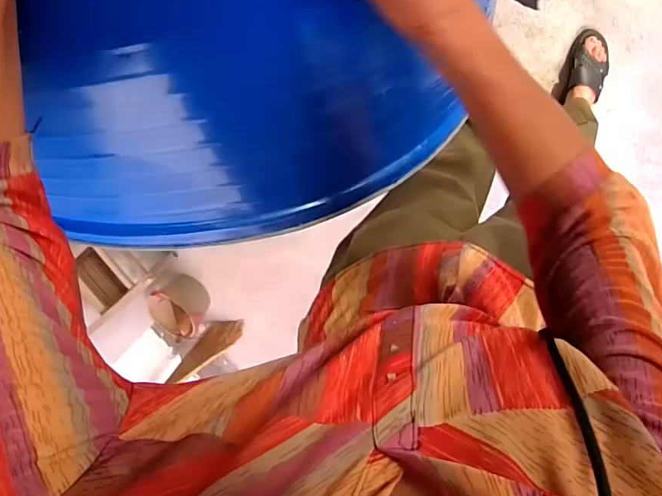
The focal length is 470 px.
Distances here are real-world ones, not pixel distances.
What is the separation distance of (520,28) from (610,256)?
3.004 feet

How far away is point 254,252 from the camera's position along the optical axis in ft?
6.115

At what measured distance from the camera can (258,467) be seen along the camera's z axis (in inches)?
8.02

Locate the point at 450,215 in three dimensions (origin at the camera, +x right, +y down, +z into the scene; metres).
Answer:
(0.190, -0.047, 0.727)

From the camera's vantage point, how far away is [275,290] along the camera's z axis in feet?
6.358

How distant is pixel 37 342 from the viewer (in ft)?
0.697

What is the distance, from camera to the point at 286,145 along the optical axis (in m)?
0.474

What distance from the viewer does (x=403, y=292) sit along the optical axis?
0.509 metres

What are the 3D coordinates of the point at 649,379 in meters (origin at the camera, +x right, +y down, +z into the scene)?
(0.179, 0.081, 0.210)

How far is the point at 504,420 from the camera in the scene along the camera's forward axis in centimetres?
22.9

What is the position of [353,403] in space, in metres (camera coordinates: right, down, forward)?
(0.014, 0.086, 0.248)

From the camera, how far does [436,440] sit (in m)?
0.233

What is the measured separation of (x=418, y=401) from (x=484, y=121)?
0.599 feet

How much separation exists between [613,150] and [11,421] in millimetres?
1349

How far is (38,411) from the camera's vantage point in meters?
0.185
